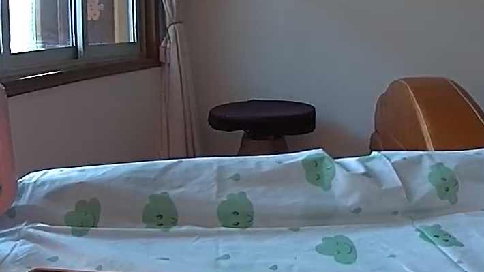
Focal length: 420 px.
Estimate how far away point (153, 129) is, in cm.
237.6
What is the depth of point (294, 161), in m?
0.549
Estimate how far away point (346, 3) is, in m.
2.396
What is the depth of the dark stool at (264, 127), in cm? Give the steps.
Actual size ≈ 55.9 cm
Edges: (210, 127), (315, 127)
Apparent size = 315 - 210 = 105 px
Distance from the camera = focal length × actual size / apparent size = 420 × 55.9 / 105 = 223.6 cm
